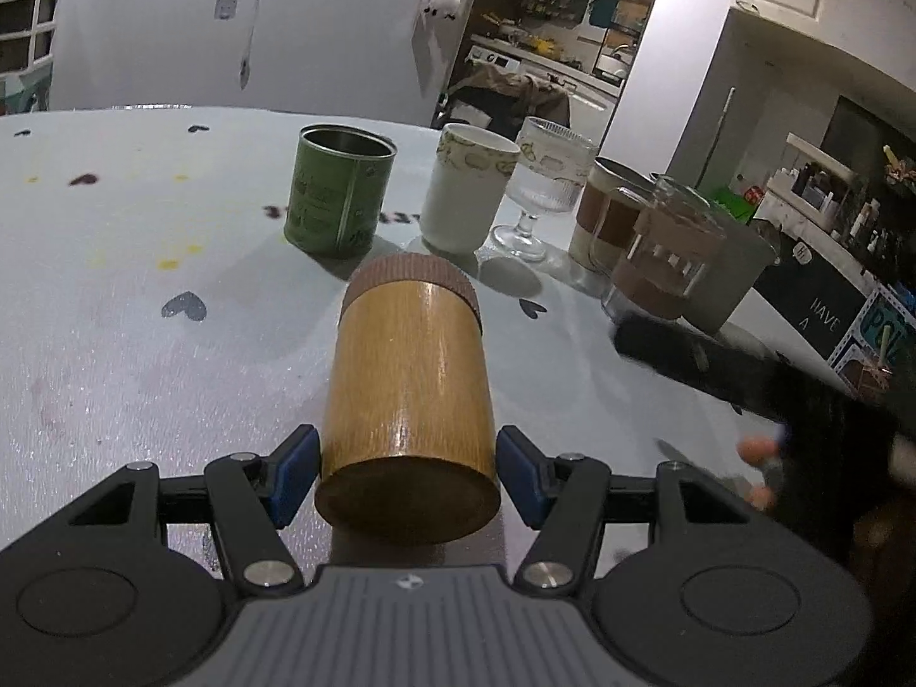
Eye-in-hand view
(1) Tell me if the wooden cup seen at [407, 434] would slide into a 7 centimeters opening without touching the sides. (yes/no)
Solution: yes
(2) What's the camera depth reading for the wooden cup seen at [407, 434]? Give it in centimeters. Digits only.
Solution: 12.6
